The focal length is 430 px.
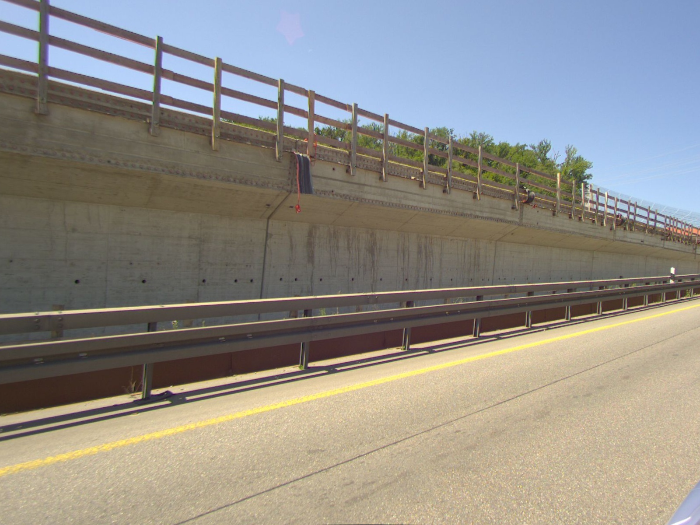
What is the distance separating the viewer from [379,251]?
1303 cm

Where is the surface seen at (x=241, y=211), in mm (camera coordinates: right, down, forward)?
(-2475, -1113, 10066)

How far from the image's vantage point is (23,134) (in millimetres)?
6909

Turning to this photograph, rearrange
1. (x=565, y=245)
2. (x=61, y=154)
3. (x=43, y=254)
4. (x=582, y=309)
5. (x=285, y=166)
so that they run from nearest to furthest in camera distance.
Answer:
1. (x=61, y=154)
2. (x=43, y=254)
3. (x=285, y=166)
4. (x=582, y=309)
5. (x=565, y=245)

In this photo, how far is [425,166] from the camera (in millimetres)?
12344

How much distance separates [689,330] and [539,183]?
8.86 m

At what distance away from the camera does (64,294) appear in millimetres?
8229

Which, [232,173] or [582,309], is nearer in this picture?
[232,173]

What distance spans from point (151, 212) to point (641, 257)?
1211 inches

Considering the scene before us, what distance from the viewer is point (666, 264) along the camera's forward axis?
1292 inches

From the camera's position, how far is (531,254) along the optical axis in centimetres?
1868

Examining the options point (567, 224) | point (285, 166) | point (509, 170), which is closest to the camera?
point (285, 166)

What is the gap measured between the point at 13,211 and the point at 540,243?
18239 millimetres

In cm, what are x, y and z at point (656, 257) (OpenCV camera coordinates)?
(2255, -33, 3083)

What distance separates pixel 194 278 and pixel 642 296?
1567 cm

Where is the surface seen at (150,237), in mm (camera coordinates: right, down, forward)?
(-4054, -497, 9083)

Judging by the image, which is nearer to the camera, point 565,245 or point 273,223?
point 273,223

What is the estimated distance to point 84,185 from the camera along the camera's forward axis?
26.0ft

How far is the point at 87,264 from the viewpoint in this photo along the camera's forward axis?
8.43 m

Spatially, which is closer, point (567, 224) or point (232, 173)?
point (232, 173)

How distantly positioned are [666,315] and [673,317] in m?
0.44

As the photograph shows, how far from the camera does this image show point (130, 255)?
350 inches

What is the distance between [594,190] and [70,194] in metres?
20.7
